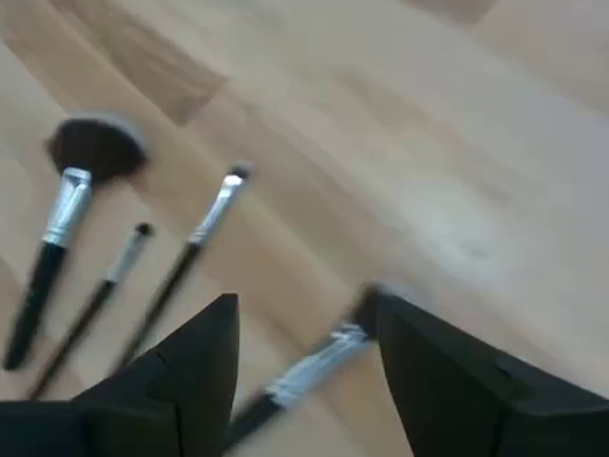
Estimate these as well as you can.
**Question:** I need to know which is nearer the camera, the spot at column 226, row 388 or the spot at column 114, row 357.
**Answer:** the spot at column 226, row 388

**Question:** I want to know how far the spot at column 355, row 301 is from the camera.
**Answer:** roughly 20.1cm

**Question:** Give me the range from the camera to the spot at column 522, row 78.
**Answer:** roughly 21.4cm

**Question:** nearer the camera? the spot at column 230, row 359 or the spot at column 282, row 418
**Answer:** the spot at column 230, row 359

**Question:** The spot at column 313, row 116 — depth?
**Answer:** roughly 23.1cm

**Question:** need distance the spot at column 355, row 301 to the spot at column 522, row 78
**Answer:** roughly 12.9cm

**Question:** The spot at column 313, row 116 is how far from the spot at column 226, row 388?
**Answer:** roughly 17.2cm

